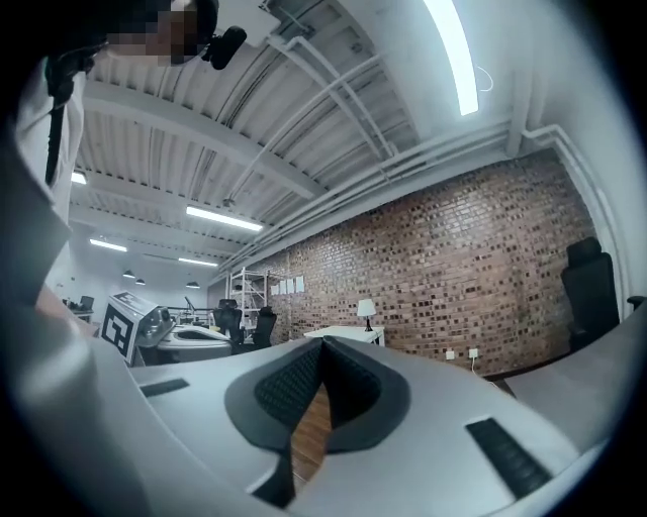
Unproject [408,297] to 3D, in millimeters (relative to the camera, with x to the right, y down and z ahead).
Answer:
(936, 472, 1542)

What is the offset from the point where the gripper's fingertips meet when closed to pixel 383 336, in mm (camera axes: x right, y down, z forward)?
(686, 895, 1470)

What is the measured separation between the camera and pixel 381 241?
1865mm

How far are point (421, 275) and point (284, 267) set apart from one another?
2448mm

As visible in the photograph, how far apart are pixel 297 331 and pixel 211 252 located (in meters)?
4.109

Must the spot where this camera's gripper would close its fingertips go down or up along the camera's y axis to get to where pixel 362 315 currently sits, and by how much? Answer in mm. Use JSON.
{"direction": "down", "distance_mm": 593}

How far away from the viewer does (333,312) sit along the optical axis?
2.139m

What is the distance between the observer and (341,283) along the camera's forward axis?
2.140 m

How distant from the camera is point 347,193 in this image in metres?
1.903

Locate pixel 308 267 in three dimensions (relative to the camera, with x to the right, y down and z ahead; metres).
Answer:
(-0.281, 0.206, 2.615)

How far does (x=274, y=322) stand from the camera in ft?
7.335

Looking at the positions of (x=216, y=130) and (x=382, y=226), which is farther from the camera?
(x=382, y=226)

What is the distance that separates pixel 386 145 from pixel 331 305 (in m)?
2.123

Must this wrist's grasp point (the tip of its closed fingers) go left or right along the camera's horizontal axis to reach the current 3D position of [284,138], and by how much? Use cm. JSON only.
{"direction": "left", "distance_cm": 44.3}

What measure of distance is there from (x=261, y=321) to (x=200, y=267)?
3953mm

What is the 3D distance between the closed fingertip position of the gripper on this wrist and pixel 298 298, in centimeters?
267.2

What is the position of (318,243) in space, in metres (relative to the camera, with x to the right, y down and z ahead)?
(-0.103, -0.193, 2.555)

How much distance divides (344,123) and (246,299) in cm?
380.1

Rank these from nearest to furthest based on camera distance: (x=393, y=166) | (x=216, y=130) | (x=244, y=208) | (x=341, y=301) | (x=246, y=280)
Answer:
(x=216, y=130) → (x=393, y=166) → (x=341, y=301) → (x=244, y=208) → (x=246, y=280)

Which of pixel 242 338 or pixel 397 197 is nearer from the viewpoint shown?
pixel 397 197

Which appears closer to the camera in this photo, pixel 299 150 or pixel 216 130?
pixel 216 130

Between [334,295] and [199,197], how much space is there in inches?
107.72

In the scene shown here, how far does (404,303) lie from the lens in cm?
155.6

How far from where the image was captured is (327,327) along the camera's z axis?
2130mm

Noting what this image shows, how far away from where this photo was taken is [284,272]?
3.045 meters

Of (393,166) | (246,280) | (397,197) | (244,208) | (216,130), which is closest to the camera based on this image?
(216,130)

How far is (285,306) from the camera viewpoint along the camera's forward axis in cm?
283.6
